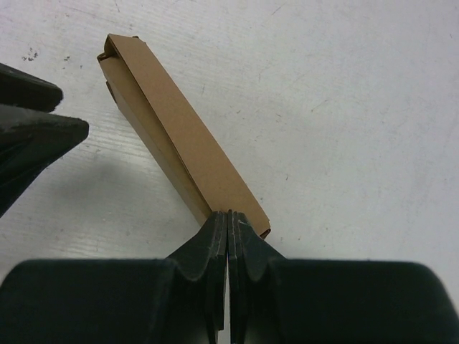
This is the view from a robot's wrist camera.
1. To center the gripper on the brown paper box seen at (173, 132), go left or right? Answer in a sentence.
Relative to the end effector, the brown paper box seen at (173, 132) falls on the left.
